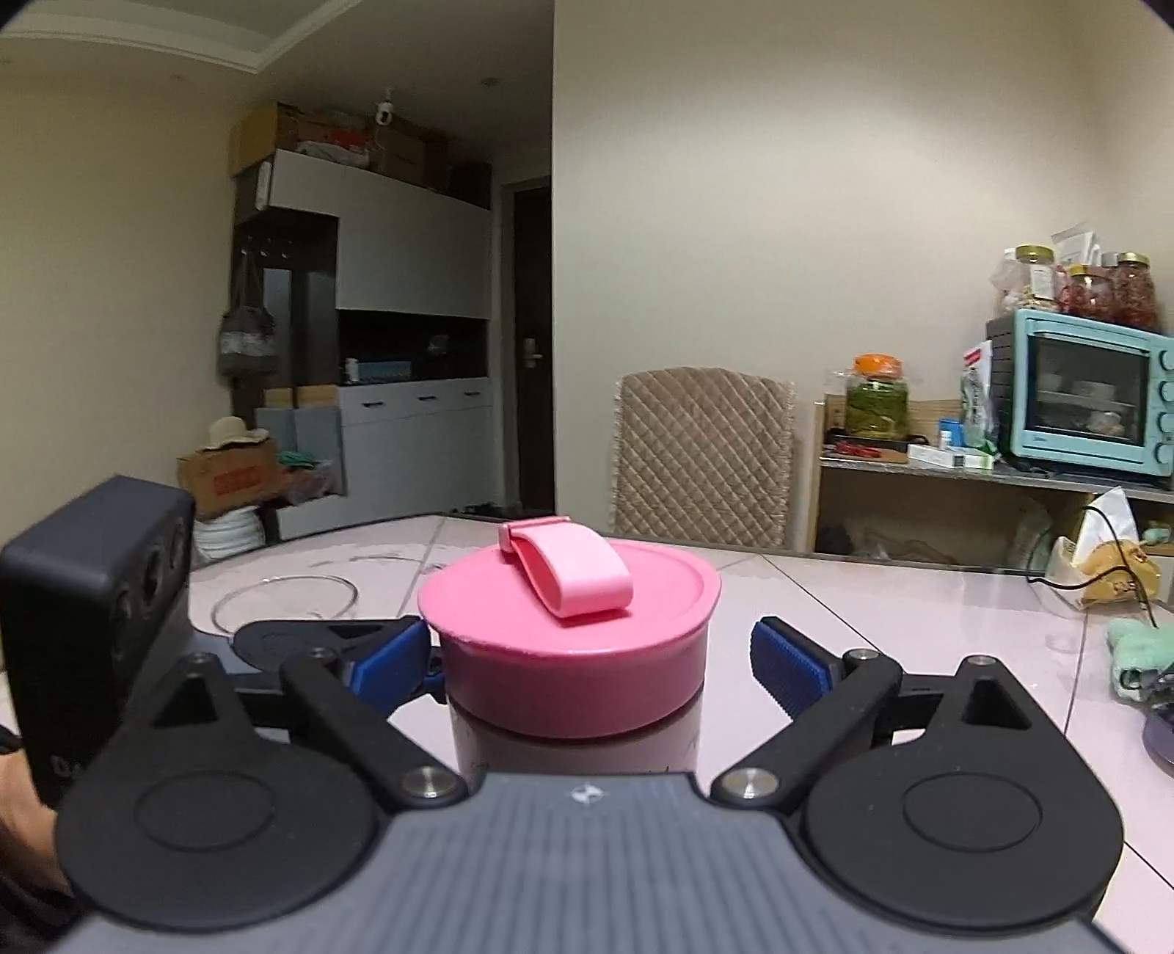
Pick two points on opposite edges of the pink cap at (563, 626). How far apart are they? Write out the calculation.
Real size ~ 5.8 cm
Edges: (543, 739), (582, 525)
Size in the image = sqrt((582 - 543)**2 + (739 - 525)**2) = 218 px
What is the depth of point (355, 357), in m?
2.36
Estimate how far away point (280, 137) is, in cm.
158.4
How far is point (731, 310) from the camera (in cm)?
125.6
